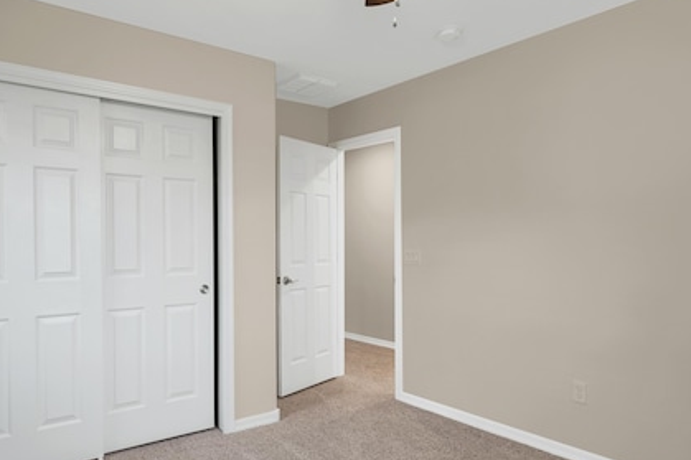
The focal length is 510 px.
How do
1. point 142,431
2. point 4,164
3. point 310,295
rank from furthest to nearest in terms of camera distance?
point 310,295
point 142,431
point 4,164

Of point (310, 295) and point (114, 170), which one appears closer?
point (114, 170)

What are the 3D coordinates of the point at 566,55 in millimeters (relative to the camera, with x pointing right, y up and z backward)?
(1289, 1020, -3063)

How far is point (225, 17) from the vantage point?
2857 millimetres

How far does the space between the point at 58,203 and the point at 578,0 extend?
298 cm

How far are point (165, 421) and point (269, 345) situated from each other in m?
0.82

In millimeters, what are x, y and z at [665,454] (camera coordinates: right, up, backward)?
(1625, -1145, -2612)

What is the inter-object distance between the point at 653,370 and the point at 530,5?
2030mm

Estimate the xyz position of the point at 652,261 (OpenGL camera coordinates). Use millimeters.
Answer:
(1589, -166, -2698)

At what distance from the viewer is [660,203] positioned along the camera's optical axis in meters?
2.68

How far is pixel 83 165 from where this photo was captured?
2787 millimetres

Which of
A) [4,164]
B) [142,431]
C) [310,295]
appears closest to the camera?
[4,164]

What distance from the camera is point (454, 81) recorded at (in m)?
3.68

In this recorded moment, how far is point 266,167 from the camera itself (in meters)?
3.50

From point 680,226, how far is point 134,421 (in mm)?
3204

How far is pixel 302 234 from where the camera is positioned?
422 centimetres

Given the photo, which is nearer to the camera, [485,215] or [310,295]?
[485,215]

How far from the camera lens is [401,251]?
4.05m

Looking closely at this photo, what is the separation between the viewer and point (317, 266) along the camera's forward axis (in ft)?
14.3

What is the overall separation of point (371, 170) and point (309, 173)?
2065 millimetres

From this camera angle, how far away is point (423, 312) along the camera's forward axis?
12.7ft

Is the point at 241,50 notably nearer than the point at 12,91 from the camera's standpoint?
No

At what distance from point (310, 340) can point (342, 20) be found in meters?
2.55
